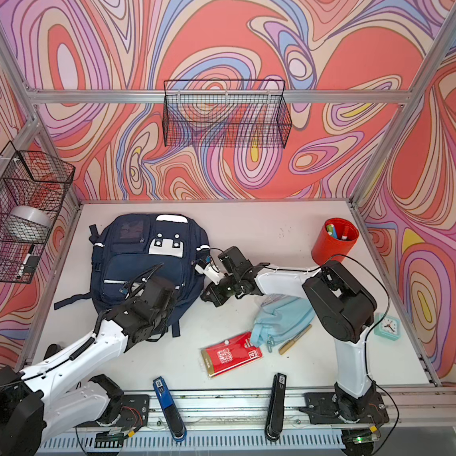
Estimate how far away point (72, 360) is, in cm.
47.6
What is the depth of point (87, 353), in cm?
49.9
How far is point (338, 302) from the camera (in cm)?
53.3
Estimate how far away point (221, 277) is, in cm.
89.0
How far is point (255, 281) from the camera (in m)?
0.723
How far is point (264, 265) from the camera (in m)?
0.753
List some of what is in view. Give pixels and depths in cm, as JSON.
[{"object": "black stapler", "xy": [277, 397], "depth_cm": 74.4}, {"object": "blue stapler", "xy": [160, 385], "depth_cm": 75.2}]
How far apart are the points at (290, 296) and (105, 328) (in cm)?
61.8
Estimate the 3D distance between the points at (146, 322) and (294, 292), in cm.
32.1
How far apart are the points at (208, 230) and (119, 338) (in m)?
0.665
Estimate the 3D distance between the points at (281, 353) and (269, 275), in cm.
30.1
